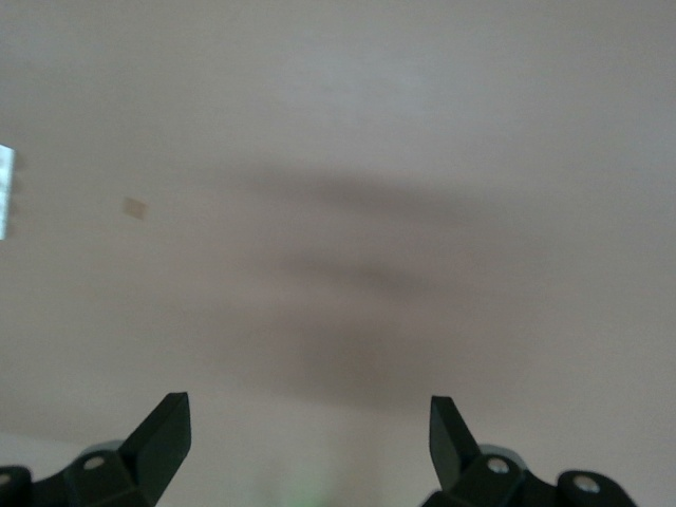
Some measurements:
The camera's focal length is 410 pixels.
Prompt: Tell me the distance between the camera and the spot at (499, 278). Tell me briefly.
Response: Around 20.9 inches.

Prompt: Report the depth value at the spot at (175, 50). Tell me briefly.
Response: Approximately 18.6 inches.

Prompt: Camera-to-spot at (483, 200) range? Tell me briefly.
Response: Roughly 19.8 inches from the viewpoint.

